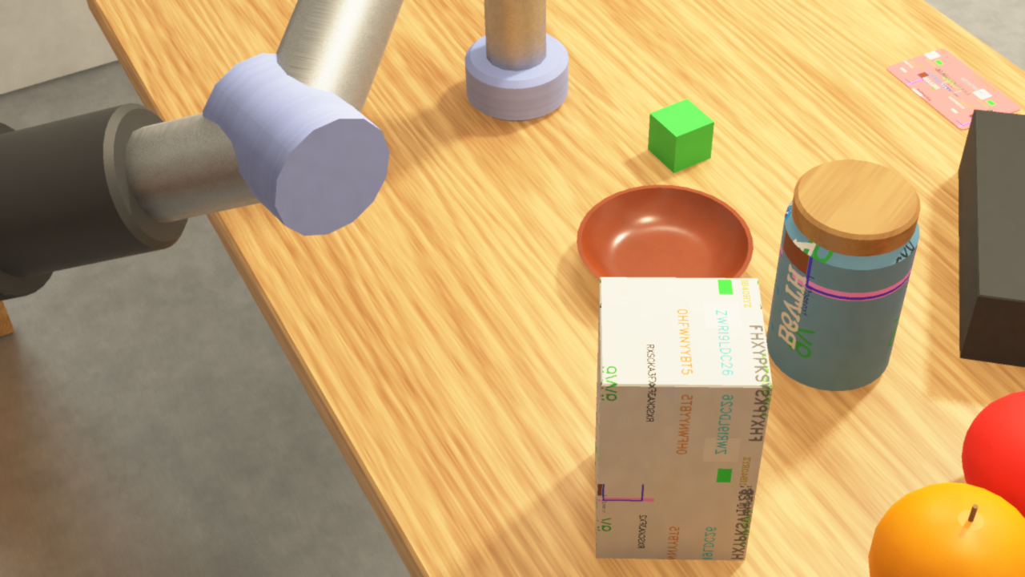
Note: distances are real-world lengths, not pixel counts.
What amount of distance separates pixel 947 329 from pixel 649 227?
193mm

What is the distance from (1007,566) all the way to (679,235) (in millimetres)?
324

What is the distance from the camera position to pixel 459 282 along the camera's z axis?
842 mm

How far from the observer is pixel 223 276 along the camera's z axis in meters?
2.242

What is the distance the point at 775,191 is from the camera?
89.7 centimetres

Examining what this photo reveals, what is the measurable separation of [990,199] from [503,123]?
0.334 meters

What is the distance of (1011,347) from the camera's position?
77.0 centimetres

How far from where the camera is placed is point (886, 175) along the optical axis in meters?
0.720

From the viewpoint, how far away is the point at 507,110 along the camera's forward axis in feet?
3.114

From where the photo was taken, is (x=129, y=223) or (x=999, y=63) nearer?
(x=129, y=223)

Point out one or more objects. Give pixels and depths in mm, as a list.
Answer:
- box (679, 417): 613 mm
- card (950, 86): 976 mm

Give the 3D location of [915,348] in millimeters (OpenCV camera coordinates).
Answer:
(235, 35, 792)

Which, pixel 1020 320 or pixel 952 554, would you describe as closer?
pixel 952 554

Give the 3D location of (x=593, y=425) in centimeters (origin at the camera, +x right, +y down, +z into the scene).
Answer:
(4.5, 7.6, 75.6)

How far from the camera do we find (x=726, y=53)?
1.015m

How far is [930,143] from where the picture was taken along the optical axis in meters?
0.931

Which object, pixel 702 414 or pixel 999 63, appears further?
pixel 999 63

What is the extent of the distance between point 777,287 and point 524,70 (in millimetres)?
282
